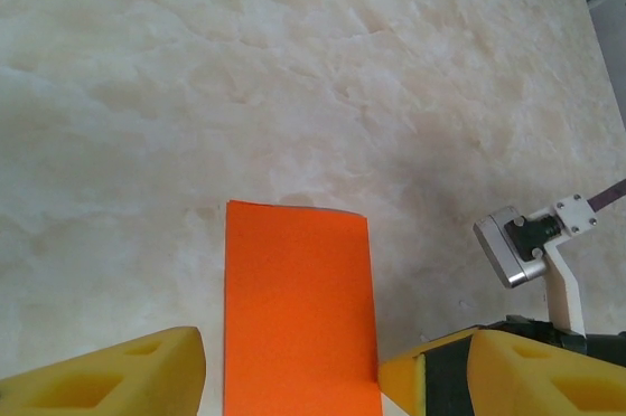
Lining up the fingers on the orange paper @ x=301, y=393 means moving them 0.018 m left and 0.131 m down.
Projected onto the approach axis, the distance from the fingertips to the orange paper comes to 0.096 m.
